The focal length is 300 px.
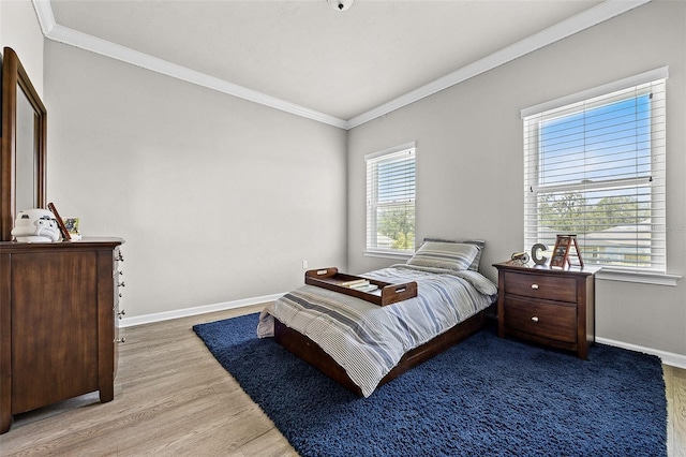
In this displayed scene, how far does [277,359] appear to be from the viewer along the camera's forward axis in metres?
2.19

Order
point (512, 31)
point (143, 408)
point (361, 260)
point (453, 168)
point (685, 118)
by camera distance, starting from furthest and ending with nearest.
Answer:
point (361, 260) → point (453, 168) → point (512, 31) → point (685, 118) → point (143, 408)

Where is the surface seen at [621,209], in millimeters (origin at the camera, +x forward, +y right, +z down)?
(2342, 2207, -149)

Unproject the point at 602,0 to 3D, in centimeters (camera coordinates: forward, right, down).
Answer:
(229, 202, -177)

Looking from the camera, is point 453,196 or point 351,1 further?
point 453,196

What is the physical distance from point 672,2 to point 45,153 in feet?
16.3

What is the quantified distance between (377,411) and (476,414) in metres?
0.52

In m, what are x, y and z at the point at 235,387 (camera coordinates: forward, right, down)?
(1.87, -0.68, 1.01)

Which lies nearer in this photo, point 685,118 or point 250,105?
point 685,118

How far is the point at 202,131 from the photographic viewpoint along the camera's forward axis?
344cm

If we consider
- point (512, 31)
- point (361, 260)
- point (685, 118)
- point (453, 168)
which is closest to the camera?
point (685, 118)

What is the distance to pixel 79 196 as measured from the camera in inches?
109

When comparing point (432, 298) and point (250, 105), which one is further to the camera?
point (250, 105)

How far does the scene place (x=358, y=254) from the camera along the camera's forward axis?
4.74 metres

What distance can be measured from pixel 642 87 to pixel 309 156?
3.54 metres

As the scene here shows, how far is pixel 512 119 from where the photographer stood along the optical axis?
2.95 meters

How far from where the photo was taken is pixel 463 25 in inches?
101

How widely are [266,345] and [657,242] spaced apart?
3.10 metres

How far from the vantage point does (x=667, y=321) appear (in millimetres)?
2145

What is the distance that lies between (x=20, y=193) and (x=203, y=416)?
73.5 inches

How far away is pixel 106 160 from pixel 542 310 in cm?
414

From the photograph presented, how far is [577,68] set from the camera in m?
2.54

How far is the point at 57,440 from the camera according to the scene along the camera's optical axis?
1399mm
